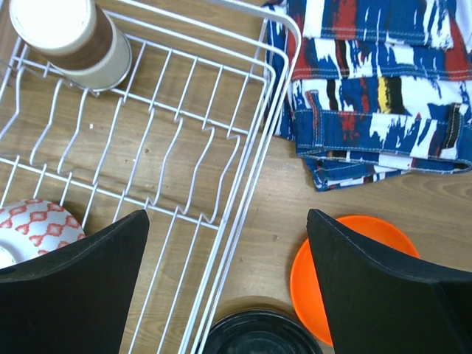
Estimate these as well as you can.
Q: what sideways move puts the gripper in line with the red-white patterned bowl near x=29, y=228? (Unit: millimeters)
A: 188 millimeters to the left.
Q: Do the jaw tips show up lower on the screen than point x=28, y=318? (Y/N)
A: N.
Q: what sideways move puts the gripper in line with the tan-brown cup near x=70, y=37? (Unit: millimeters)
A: 123 millimeters to the left.
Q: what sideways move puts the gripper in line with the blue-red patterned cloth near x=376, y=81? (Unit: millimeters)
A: 151 millimeters to the right.
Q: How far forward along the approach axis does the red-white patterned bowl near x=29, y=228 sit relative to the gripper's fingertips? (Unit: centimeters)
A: Approximately 5.7 centimeters.
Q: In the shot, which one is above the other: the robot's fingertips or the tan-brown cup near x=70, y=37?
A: The tan-brown cup near x=70, y=37.
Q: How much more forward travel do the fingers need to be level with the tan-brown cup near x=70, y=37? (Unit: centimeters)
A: Approximately 14.8 centimeters.
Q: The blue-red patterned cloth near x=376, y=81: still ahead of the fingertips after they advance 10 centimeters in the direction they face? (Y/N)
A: Y.
